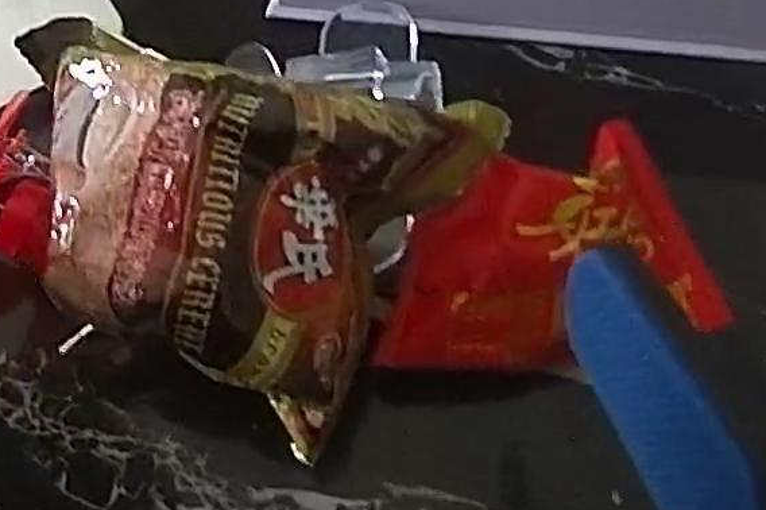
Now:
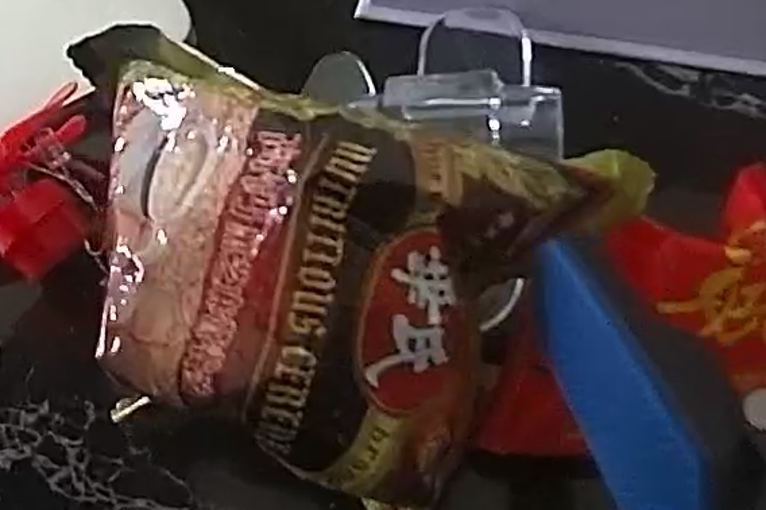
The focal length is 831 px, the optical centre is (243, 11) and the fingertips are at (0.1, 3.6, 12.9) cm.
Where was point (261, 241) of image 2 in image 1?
[172, 175]
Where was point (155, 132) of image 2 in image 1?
[88, 101]
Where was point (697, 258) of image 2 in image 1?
[550, 188]
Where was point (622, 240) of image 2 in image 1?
[484, 176]
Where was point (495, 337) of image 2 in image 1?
[388, 274]
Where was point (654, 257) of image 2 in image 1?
[512, 188]
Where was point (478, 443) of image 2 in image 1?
[374, 359]
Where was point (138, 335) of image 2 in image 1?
[75, 259]
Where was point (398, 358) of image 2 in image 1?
[290, 269]
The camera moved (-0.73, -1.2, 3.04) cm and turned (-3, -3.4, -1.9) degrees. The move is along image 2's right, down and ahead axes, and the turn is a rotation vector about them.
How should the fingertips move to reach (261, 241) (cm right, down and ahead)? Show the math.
Same point in image 1: (172, 175)
Lens distortion: small
Without the rotation = (172, 175) rotated by (3, 3.4, 1.9) degrees = (217, 128)
Shift in y = 128 - 241 = -113 px
Pixels from centre = 128 - 11 = 117 px
Depth = (focal length · move down - pixels from centre · move ahead) / shift = (831 · (-1.2) - 117 · 3.04) / (-113) = (-997.2 - 355.68) / (-113) = -1352.88 / (-113) = 12.0 cm
Right of the camera = (x - centre x) · depth / focal length = (261 - 243) · 12.0 / 831 = 0.3 cm
Down from the camera = (y - centre y) · depth / focal length = (241 - 11) · 12.0 / 831 = 3.3 cm
Offset = (right, down, depth) - fingertips = (0.3, 3.3, 12.0) - (0.1, 3.6, 12.9) = (0.2, -0.3, -0.9) cm
Between the fingers? yes
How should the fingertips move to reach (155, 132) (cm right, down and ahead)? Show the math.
Same point in image 1: (88, 101)
Lens distortion: small
Without the rotation = (88, 101) rotated by (3, 3.4, 1.9) degrees = (137, 52)
Shift in y = 52 - 132 = -80 px
Pixels from centre = 52 - 11 = 41 px
Depth = (focal length · move down - pixels from centre · move ahead) / shift = (831 · (-1.2) - 41 · 3.04) / (-80) = (-997.2 - 124.64) / (-80) = -1121.84 / (-80) = 14.0 cm
Right of the camera = (x - centre x) · depth / focal length = (155 - 243) · 14.0 / 831 = -1.5 cm
Down from the camera = (y - centre y) · depth / focal length = (132 - 11) · 14.0 / 831 = 2.0 cm
Offset = (right, down, depth) - fingertips = (-1.5, 2.0, 14.0) - (0.1, 3.6, 12.9) = (-1.6, -1.6, 1.1) cm
Between the fingers? maybe
